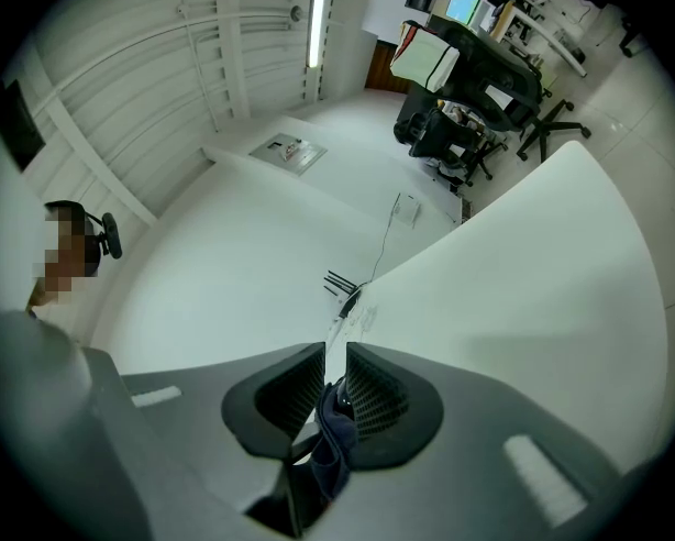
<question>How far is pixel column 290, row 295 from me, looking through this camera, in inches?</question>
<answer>~43.8 in</answer>
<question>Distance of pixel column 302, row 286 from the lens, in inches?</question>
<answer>~45.0 in</answer>
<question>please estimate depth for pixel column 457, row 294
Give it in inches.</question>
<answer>~8.8 in</answer>
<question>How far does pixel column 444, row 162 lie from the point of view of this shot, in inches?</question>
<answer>~52.4 in</answer>
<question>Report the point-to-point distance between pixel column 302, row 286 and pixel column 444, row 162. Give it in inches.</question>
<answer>~71.3 in</answer>
